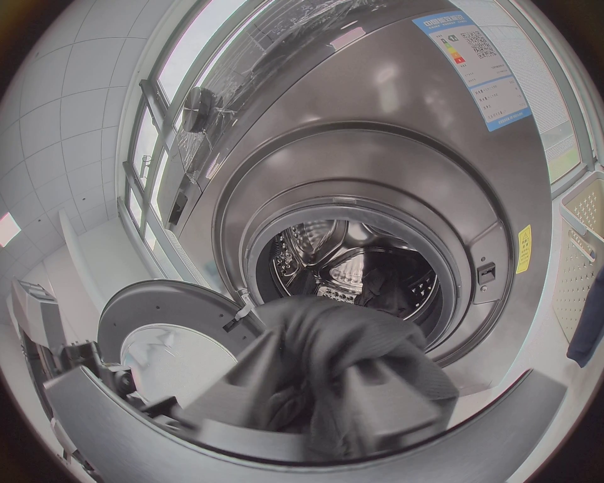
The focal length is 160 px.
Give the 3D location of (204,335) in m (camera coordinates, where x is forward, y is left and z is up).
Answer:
(0.264, 0.192, -0.185)

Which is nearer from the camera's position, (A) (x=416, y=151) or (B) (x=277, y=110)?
(A) (x=416, y=151)

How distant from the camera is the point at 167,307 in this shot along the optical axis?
24.1 cm

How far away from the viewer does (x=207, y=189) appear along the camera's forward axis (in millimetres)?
207

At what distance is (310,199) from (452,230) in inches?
5.68

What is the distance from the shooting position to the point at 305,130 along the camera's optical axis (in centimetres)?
12.9

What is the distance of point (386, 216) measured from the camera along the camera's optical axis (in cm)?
13.7

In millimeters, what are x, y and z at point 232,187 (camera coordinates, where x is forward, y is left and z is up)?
(195, 89, 68)

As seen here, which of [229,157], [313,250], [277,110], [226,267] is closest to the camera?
[277,110]

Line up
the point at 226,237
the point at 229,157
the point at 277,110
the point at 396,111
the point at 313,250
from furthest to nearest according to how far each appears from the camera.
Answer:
the point at 313,250 → the point at 226,237 → the point at 229,157 → the point at 277,110 → the point at 396,111

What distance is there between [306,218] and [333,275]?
0.437 meters

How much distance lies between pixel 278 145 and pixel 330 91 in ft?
0.226

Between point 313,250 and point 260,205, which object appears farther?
point 313,250

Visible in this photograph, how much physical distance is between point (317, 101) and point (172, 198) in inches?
11.43

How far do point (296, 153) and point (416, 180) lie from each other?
0.111 m

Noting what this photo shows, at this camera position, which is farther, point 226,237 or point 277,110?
point 226,237

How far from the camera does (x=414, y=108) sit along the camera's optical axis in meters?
0.086

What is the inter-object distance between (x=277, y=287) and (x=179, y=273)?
2523 mm

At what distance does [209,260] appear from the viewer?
1.000 feet

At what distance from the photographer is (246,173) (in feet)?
0.582

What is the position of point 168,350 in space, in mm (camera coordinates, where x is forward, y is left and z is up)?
(212, 247, -202)

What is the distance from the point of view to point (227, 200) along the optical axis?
0.209 metres

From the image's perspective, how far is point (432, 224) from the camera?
12.7 centimetres
